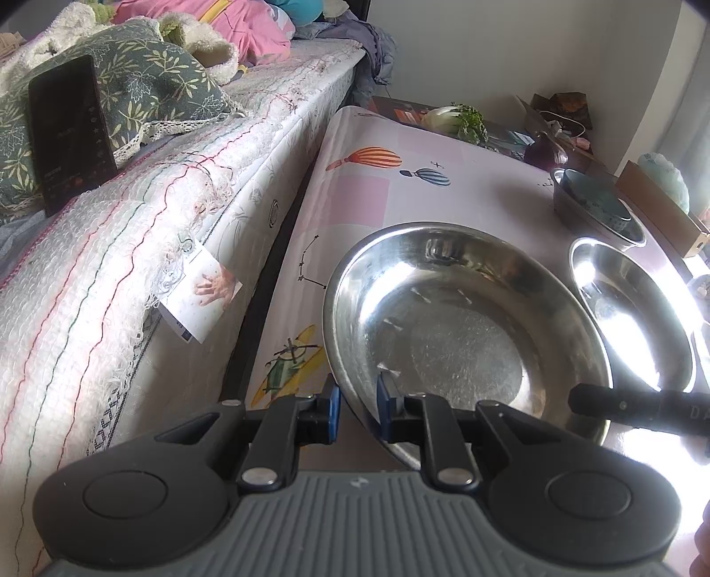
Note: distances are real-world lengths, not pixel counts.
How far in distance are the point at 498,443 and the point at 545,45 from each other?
6.969 feet

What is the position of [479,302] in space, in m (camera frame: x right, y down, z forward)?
(0.084, 0.001, 0.220)

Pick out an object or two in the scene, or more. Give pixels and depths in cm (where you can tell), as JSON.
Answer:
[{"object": "quilted cover", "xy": [132, 248], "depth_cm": 13.9}, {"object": "table", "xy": [355, 190], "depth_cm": 32.8}, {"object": "purple onion", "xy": [546, 150], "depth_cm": 56.6}, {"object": "cardboard box", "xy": [656, 199]}]

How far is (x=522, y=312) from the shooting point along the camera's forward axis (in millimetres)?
217

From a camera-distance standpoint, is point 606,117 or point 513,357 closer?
point 513,357

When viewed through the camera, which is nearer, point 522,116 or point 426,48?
point 426,48

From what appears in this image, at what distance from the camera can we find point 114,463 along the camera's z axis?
53 mm

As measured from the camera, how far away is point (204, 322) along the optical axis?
20.4 cm

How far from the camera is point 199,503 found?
4.8 cm

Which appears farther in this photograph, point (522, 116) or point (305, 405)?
point (522, 116)

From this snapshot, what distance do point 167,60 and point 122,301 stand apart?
0.901ft

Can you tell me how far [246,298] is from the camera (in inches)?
15.85

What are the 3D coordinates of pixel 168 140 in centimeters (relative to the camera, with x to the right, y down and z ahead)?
(-19.1, -16.1, 26.3)

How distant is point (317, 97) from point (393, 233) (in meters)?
0.47

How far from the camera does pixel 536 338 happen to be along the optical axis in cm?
20.8

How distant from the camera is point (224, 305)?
0.22 metres

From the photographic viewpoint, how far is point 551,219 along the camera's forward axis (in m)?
0.37

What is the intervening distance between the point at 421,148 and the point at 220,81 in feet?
1.05
